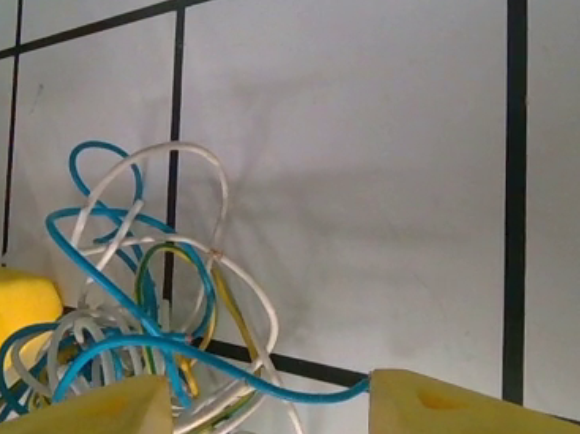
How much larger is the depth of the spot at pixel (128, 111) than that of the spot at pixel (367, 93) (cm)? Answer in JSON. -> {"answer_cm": 5.5}
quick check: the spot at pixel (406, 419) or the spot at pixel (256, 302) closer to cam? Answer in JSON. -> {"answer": "spot at pixel (406, 419)"}
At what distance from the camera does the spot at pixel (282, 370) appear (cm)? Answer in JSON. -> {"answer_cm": 15.8}
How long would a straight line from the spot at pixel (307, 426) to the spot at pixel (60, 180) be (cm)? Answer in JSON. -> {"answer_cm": 12.8}
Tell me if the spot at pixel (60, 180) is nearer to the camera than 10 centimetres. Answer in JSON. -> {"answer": false}
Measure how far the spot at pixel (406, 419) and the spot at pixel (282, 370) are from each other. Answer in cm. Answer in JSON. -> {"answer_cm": 8.4}
